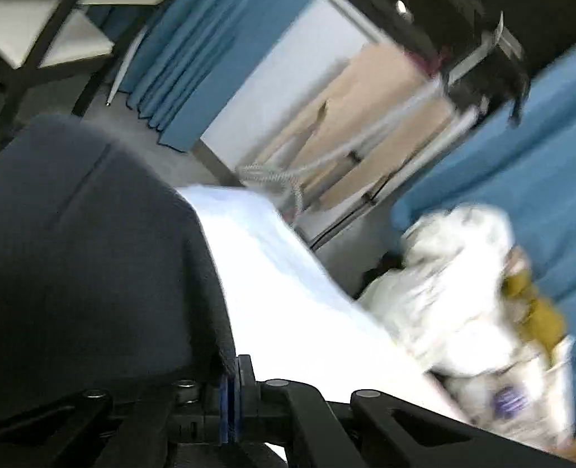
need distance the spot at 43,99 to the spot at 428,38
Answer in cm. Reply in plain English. From the spot at 43,99 to the spot at 428,38 it is 141.1 cm.
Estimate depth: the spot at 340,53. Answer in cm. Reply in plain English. Relative to the camera, the spot at 340,53 sits at a depth of 138.2 cm.
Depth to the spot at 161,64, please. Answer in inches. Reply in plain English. In this image, the depth of the spot at 161,64 is roughly 58.3 in.
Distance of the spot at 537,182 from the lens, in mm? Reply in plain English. From the lens, the spot at 537,182 is about 1277 mm away.
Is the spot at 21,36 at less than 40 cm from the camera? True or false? False.
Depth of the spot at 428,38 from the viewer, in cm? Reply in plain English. The depth of the spot at 428,38 is 135.6 cm.
